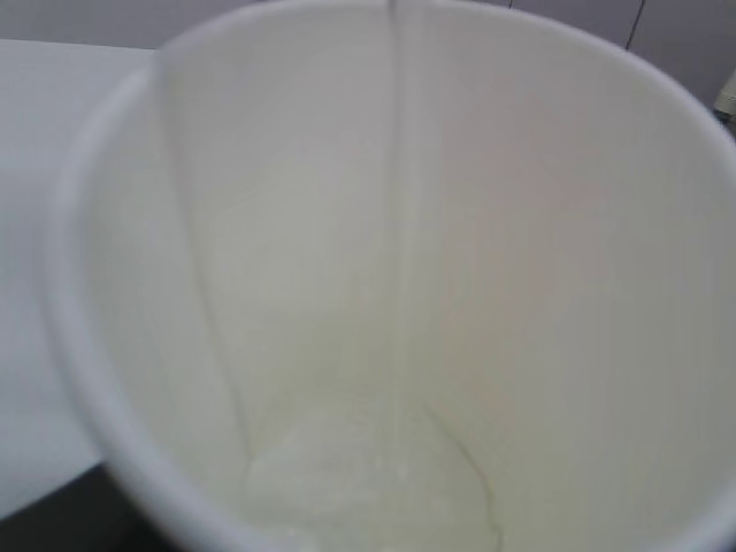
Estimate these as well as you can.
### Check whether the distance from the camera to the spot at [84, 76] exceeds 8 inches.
yes

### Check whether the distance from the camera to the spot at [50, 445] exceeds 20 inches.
no

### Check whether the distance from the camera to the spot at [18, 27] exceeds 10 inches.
yes

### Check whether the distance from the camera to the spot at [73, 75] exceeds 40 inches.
no

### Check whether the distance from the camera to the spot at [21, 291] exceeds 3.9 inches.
yes

